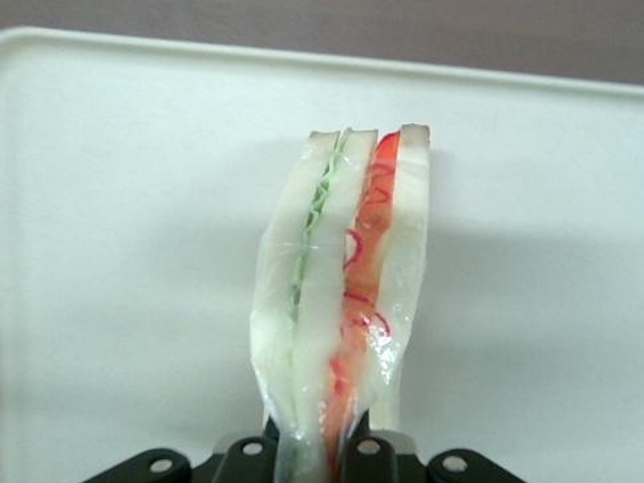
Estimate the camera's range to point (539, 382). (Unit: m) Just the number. 0.247
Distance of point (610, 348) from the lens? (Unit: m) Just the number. 0.243
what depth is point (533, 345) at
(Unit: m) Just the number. 0.244
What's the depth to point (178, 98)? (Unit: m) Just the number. 0.230
